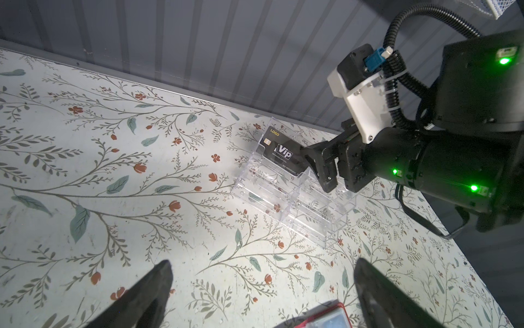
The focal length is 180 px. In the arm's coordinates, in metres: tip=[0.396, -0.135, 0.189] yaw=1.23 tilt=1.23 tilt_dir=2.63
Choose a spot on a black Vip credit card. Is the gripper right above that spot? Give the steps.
Black Vip credit card: at (282, 148)
Where the gripper would land: (199, 306)
Gap right in the image ~ 0.072 m
Gap up in the image ~ 0.185 m
Image right, in the arm's axes = (cos(yaw), sin(yaw)) = (cos(1.23), sin(1.23)) = (0.334, 0.942)
Image up, in the arm's axes = (-sin(yaw), cos(yaw)) = (-0.942, 0.334)
Move = gap right * image right + gap up * image up = 0.072 * (0.334, 0.942) + 0.185 * (-0.942, 0.334) = (-0.150, 0.130) m
New position = tip + move = (0.396, -0.135) + (-0.150, 0.130) = (0.246, -0.005) m
Length of the move = sqrt((-0.150)**2 + 0.130**2) = 0.198 m
Lined up (within 0.02 m)? 0.198 >= 0.02, so no
